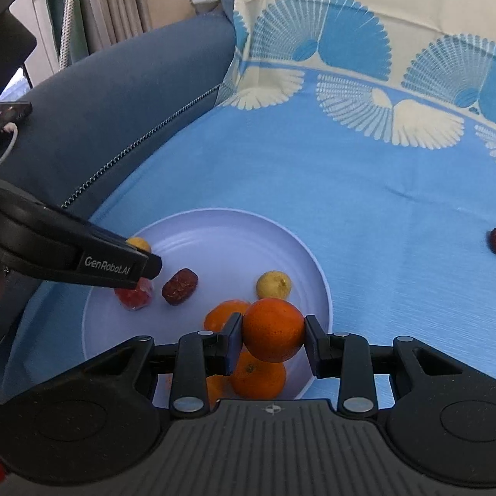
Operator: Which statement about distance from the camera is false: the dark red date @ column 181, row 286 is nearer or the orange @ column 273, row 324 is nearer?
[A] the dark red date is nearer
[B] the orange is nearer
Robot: A
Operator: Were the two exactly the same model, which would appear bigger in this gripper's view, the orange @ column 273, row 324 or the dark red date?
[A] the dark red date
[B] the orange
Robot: B
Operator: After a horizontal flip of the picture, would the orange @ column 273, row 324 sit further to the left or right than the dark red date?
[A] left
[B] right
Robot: A
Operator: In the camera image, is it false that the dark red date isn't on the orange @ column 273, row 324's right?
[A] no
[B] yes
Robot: A
